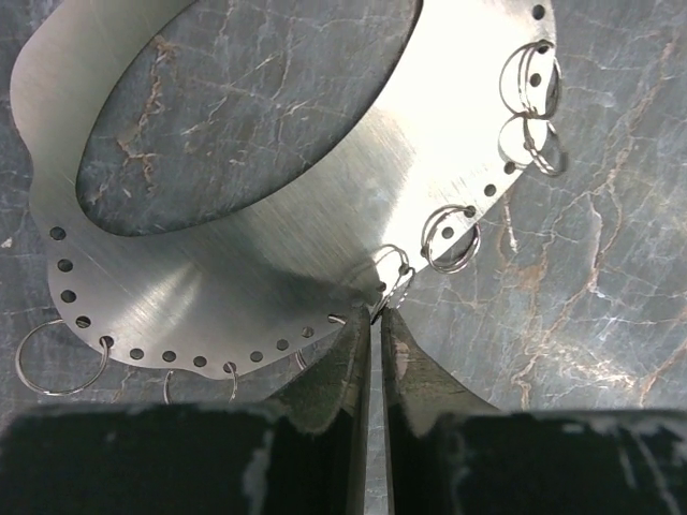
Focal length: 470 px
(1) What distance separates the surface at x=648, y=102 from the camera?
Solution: 5.9 inches
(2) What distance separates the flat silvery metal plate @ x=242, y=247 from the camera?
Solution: 5.8 inches
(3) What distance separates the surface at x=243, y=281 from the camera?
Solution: 6.0 inches
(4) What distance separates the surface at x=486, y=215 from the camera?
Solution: 6.1 inches
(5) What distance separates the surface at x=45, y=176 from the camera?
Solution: 5.3 inches
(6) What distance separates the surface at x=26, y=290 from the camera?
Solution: 5.7 inches
